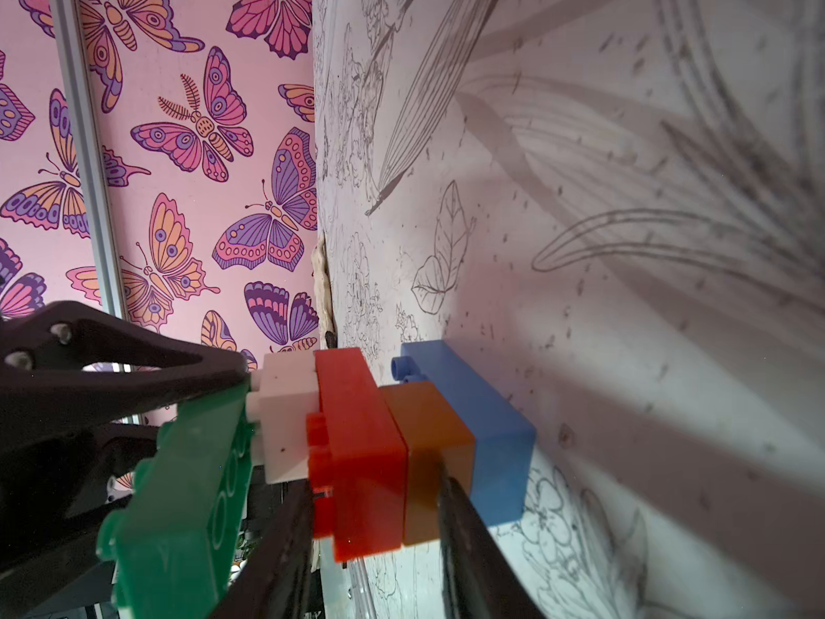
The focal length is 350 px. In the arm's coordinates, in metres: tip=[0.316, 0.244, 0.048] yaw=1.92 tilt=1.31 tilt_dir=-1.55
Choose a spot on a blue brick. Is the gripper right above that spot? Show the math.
Blue brick: pixel (503, 432)
Where the gripper would land: (377, 501)
Offset right in the image ~ 0.004 m
Offset up in the image ~ 0.016 m
Image right, in the arm's axes = (cos(yaw), sin(yaw)) = (cos(1.92), sin(1.92)) = (-0.342, 0.940)
Image up, in the arm's axes = (-sin(yaw), cos(yaw)) = (-0.940, -0.342)
Move = offset right * image right + offset up * image up = 0.004 * (-0.342, 0.940) + 0.016 * (-0.940, -0.342) = (-0.016, -0.002) m
Goal = tip + move = (0.316, 0.244) + (-0.016, -0.002) = (0.300, 0.242) m
Length of the move = sqrt((-0.016)**2 + (-0.002)**2) = 0.016 m
Lined up (within 0.02 m)? 0.016 < 0.02, so yes
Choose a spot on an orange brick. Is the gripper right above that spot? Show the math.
Orange brick: pixel (437, 436)
Where the gripper would land: (377, 501)
Offset right in the image ~ 0.000 m
Offset up in the image ~ 0.016 m
Image right, in the arm's axes = (cos(yaw), sin(yaw)) = (cos(1.92), sin(1.92)) = (-0.342, 0.940)
Image up, in the arm's axes = (-sin(yaw), cos(yaw)) = (-0.940, -0.342)
Move = offset right * image right + offset up * image up = 0.000 * (-0.342, 0.940) + 0.016 * (-0.940, -0.342) = (-0.015, -0.005) m
Goal = tip + move = (0.316, 0.244) + (-0.015, -0.005) = (0.301, 0.239) m
Length of the move = sqrt((-0.015)**2 + (-0.005)**2) = 0.016 m
Lined up (within 0.02 m)? 0.016 < 0.02, so yes
